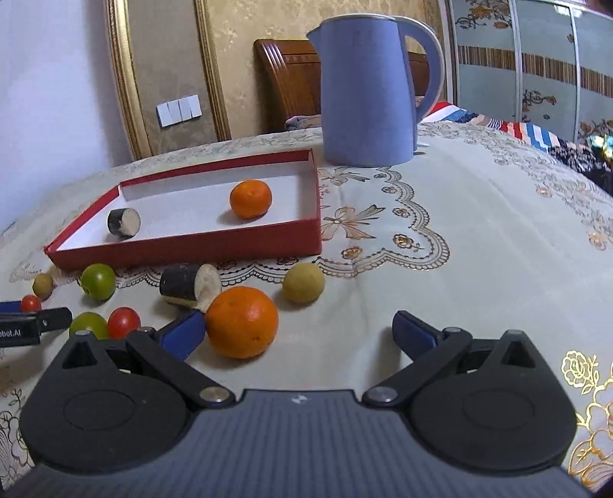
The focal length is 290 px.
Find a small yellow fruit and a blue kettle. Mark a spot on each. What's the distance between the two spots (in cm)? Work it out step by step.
Small yellow fruit: pixel (304, 283), depth: about 18.4 cm
Blue kettle: pixel (368, 92), depth: about 35.4 cm
Gap across the image: about 25.5 cm
Depth gap = 35.4 - 18.4 = 17.0 cm
Distance = sqrt(gap across the image^2 + depth gap^2) = sqrt(25.5^2 + 17.0^2) = 30.6 cm
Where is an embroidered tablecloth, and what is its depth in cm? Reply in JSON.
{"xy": [479, 238], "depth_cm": 22.5}
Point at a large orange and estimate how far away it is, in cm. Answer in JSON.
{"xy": [242, 322], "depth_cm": 14.5}
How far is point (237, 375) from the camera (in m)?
0.148
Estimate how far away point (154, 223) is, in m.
0.327
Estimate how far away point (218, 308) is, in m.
0.152
